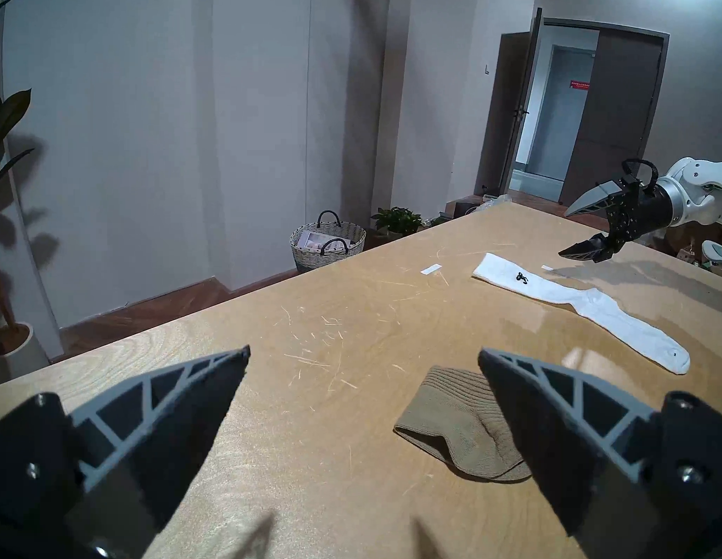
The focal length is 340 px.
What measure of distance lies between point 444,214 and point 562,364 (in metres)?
3.081

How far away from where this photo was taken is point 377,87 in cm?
224.1

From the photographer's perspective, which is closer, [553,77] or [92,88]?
[92,88]

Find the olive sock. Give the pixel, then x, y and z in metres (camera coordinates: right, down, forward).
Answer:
(456,428), at (0.070, 0.111, 0.248)

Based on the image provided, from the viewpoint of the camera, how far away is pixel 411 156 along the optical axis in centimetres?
251.5

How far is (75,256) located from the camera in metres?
1.336

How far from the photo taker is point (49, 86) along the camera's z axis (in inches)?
39.44

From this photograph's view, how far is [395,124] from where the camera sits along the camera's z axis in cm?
228.7

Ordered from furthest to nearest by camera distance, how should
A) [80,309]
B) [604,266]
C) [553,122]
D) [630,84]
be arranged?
[553,122] → [630,84] → [80,309] → [604,266]

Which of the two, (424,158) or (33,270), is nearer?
(33,270)

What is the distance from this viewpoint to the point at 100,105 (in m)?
1.176

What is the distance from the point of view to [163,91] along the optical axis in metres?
1.331

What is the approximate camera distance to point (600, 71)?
331.8 centimetres

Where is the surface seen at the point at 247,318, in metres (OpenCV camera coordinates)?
(-0.125, 0.043, 0.374)

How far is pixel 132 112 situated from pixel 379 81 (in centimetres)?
159.3

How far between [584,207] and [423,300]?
26.5cm

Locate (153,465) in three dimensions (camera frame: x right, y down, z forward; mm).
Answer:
(-44, 40, 67)

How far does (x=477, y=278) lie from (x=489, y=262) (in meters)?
0.035
